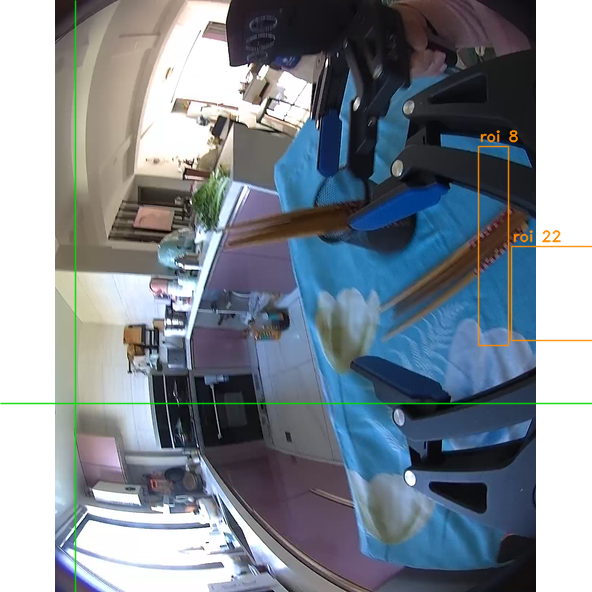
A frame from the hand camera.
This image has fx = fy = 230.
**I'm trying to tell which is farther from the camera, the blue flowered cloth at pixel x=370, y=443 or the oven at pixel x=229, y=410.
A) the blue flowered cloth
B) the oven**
B)

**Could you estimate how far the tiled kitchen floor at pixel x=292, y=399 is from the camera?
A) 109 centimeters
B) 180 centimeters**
B)

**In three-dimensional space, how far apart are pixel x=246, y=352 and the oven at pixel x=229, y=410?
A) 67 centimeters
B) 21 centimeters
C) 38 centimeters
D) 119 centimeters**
A)

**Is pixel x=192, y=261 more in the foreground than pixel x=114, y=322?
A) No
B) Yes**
B)

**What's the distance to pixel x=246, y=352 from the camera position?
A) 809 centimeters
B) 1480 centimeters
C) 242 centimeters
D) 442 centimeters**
C)

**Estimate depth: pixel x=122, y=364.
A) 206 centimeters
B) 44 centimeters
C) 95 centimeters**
A)

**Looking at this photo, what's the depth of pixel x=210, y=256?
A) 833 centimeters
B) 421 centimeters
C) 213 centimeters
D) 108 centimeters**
D)

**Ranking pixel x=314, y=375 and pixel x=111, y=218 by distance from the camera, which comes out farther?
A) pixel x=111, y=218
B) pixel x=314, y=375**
A)

